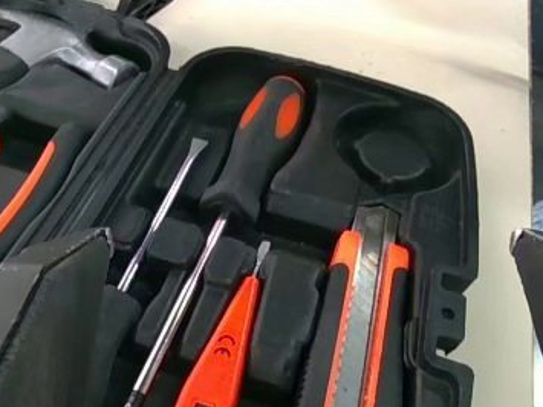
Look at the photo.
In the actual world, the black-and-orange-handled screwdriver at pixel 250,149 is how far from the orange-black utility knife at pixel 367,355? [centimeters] 10.1
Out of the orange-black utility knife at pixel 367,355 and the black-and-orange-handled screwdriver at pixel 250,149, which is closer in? orange-black utility knife
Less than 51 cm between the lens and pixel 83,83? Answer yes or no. yes
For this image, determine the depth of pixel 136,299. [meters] 0.210
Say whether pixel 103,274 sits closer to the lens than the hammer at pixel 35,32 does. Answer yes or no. yes
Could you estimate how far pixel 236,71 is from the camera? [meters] 0.299
